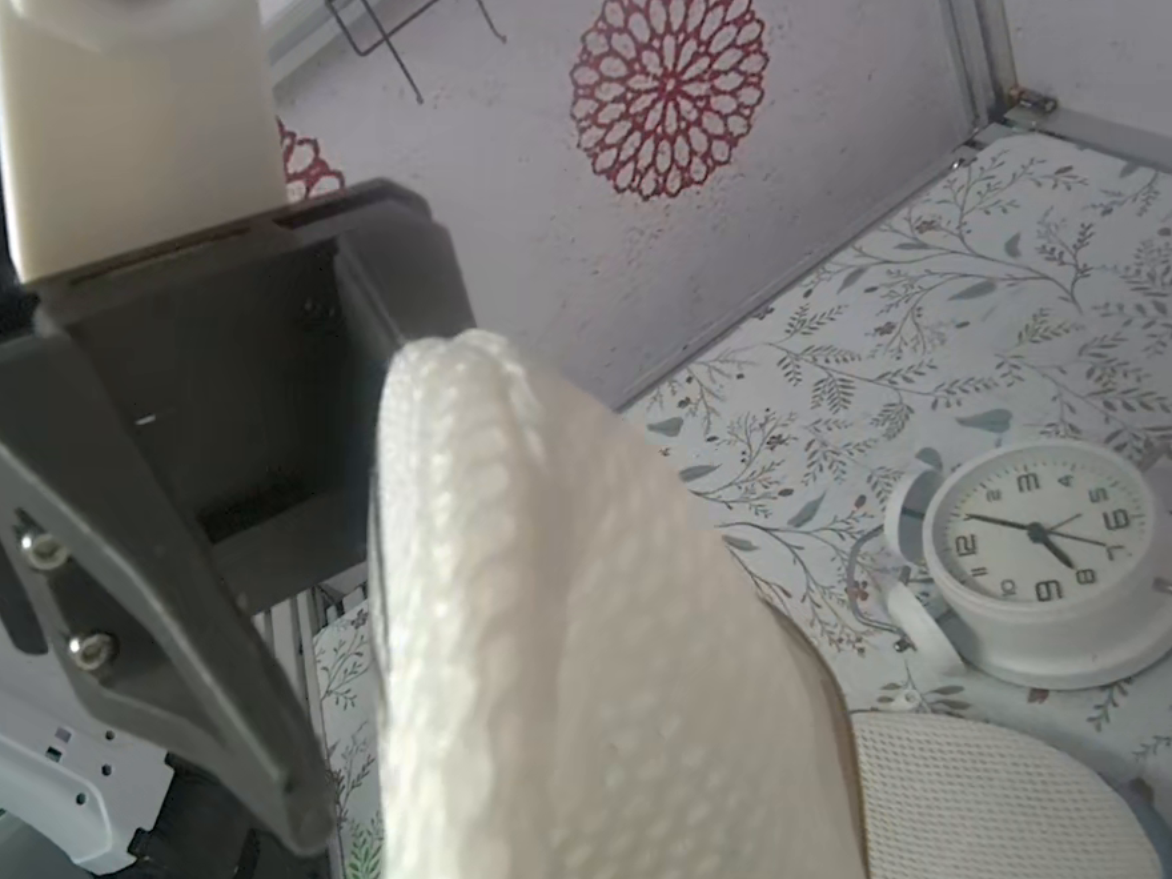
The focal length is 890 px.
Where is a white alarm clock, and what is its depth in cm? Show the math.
Location: (1055, 557)
Edge pixels: (1039, 440), (1044, 687)
Span in pixels = √((1044 - 1039)² + (687 - 440)²) = 247 px
Real span ≈ 12.0 cm
Distance from the camera = focal length · real span / span in pixels = 890 · 12.0 / 247 = 43.2 cm
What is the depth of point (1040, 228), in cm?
63.5
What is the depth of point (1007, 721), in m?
0.441
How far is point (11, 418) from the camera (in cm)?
13.5
